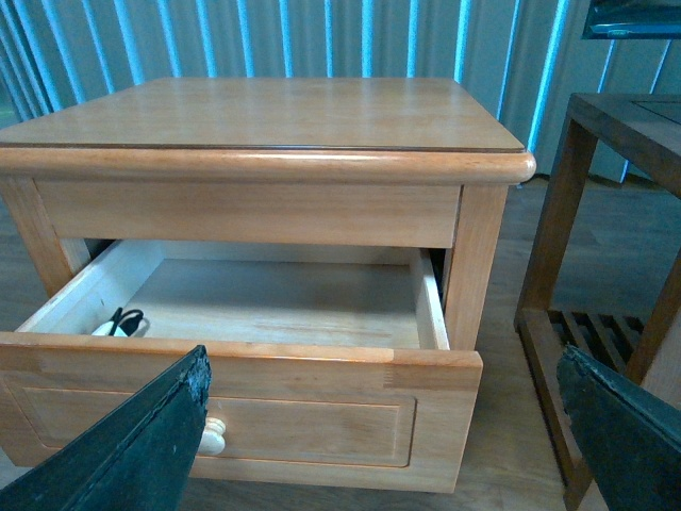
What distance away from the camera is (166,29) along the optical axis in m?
1.482

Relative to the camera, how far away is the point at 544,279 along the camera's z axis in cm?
82.0

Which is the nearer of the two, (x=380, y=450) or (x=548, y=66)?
(x=380, y=450)

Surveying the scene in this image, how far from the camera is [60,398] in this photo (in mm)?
309

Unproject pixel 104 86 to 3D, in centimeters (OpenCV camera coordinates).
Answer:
(-91.4, -67.2, 162.3)

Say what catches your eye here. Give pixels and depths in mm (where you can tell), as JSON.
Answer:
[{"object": "drawer", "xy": [320, 367], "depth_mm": 275}, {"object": "knob", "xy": [214, 434], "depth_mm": 295}, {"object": "counter", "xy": [267, 112]}]

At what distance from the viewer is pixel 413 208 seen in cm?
36.5

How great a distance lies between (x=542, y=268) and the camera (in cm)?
80.8

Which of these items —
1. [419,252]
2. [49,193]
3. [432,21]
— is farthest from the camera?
[432,21]

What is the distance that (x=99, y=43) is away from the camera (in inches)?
60.56

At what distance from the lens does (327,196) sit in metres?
0.363

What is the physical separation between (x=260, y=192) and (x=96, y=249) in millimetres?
227

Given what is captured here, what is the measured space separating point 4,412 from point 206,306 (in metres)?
0.208

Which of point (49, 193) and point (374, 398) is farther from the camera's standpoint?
point (49, 193)

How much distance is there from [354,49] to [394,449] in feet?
4.650

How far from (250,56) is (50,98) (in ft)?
2.813

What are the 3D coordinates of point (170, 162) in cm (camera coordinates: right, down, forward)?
(-13.9, -8.0, 34.4)

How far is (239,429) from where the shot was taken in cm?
31.1
